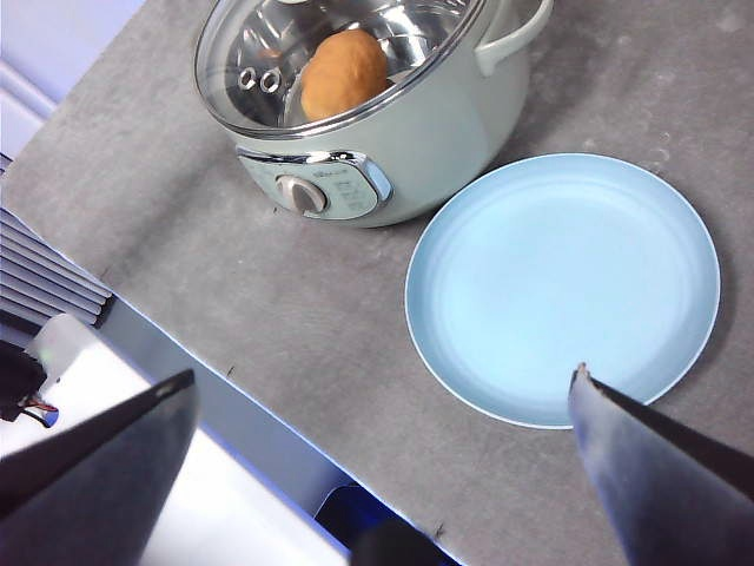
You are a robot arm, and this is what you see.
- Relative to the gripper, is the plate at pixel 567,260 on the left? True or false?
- False.
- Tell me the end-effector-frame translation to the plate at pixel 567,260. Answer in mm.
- Using the gripper's own axes, the move from the fingertips to the plate at pixel 567,260 is 129 millimetres right, 50 millimetres down and 242 millimetres forward.
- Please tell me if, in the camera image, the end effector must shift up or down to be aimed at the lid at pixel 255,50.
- Head up to aim at the lid at pixel 255,50.
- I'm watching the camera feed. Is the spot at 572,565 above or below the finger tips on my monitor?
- In the photo, the spot at 572,565 is below the finger tips.
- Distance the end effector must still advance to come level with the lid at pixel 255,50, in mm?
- Close to 380 millimetres.
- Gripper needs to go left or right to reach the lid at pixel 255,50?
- Should be left.
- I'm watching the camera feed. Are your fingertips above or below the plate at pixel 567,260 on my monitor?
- In the picture, the fingertips are below the plate at pixel 567,260.
